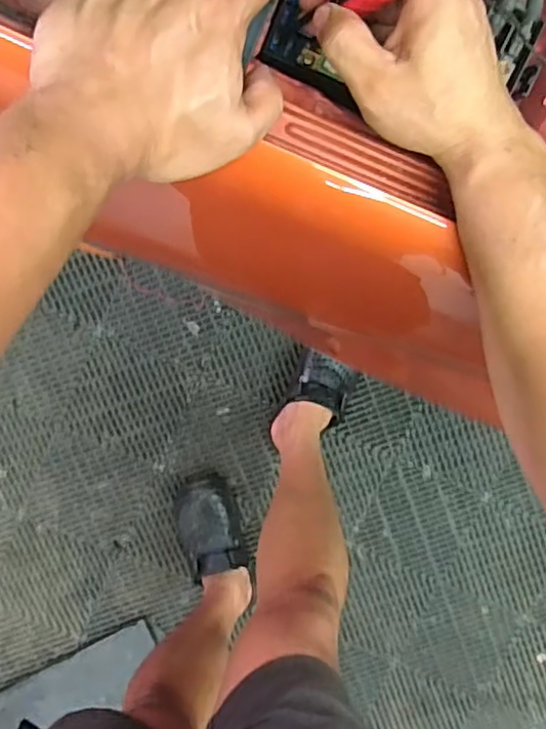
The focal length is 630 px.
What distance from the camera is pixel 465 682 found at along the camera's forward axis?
1.393 metres

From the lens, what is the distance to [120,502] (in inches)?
50.69

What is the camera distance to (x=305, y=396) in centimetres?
110.4

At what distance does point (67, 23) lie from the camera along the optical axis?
0.287 meters

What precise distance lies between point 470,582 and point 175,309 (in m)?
0.807

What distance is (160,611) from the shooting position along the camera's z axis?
135.3 cm

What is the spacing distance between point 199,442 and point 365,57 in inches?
39.81

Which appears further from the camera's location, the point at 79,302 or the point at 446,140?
the point at 79,302

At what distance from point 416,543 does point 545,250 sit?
108.4 cm

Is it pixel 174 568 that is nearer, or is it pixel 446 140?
pixel 446 140

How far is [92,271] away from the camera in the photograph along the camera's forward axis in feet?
3.755

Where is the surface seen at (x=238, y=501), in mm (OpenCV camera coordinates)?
(-66, 259, 1270)

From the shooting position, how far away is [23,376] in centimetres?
122.1

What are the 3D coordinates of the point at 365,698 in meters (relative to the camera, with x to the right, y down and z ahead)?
(0.195, 0.687, 1.407)

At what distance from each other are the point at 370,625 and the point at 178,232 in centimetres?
98.7

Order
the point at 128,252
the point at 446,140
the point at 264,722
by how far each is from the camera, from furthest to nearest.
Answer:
the point at 128,252 → the point at 264,722 → the point at 446,140

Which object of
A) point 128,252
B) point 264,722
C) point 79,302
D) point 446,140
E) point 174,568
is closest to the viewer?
point 446,140

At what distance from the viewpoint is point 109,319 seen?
46.49 inches

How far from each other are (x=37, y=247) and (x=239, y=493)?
3.526 feet

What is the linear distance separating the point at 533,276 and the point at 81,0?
26.0cm

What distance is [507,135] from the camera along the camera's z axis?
12.64 inches

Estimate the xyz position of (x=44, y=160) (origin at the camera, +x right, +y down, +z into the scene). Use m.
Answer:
(-0.089, -0.080, 0.245)

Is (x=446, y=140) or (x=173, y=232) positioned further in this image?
(x=173, y=232)
